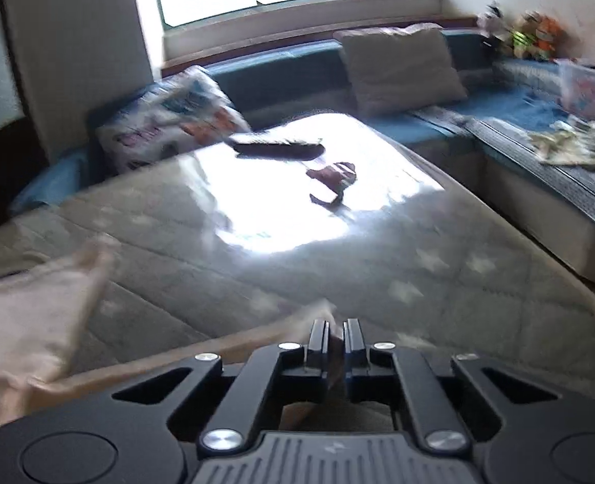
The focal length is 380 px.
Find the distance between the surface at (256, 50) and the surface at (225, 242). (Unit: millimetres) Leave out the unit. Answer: 2033
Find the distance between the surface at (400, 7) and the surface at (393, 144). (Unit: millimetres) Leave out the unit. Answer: 2507
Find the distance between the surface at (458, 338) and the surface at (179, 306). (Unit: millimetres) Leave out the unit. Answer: 206
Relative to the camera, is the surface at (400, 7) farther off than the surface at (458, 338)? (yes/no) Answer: Yes
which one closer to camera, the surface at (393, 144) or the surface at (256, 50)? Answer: surface at (393, 144)
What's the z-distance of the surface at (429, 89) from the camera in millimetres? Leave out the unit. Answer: 1709
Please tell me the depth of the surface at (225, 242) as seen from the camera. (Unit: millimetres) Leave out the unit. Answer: 357
